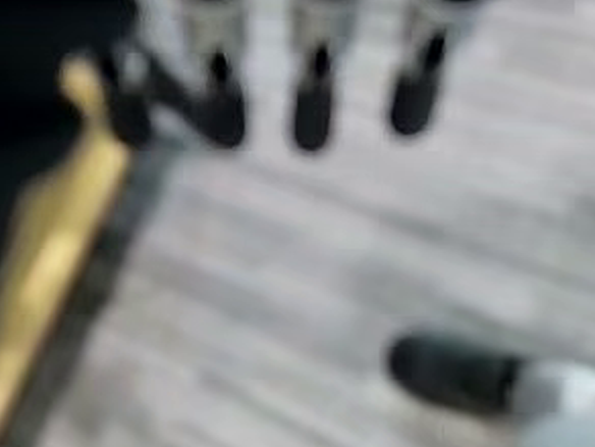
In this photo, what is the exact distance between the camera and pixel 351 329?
0.614 metres

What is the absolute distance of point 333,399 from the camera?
60.1cm

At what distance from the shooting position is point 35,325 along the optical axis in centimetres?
61.2

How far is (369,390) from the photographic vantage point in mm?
592

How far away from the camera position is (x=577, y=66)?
61.0 centimetres

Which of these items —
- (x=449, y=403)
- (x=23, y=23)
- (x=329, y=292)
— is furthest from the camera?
(x=329, y=292)

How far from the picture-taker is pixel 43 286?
0.615 metres

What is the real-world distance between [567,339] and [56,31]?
1.821 feet

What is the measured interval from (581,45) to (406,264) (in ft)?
0.851

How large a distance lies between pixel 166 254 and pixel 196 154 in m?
0.120

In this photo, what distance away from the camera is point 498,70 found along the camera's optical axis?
0.634m

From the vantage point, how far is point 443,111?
642 mm

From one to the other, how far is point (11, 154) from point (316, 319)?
56.3cm

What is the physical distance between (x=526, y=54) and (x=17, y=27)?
0.631m

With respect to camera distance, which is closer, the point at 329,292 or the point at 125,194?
the point at 329,292

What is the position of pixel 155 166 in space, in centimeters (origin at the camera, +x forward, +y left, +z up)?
(74.9, 16.6, 6.6)

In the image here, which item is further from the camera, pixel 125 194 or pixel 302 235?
pixel 125 194

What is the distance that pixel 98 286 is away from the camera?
724 millimetres

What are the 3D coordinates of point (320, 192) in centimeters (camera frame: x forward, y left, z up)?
(66.5, -2.4, 3.1)

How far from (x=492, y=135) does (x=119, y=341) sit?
1.449 feet

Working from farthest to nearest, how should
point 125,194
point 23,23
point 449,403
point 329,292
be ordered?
point 125,194
point 329,292
point 449,403
point 23,23

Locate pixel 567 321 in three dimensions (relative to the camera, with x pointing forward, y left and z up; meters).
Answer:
(0.553, -0.230, -0.084)
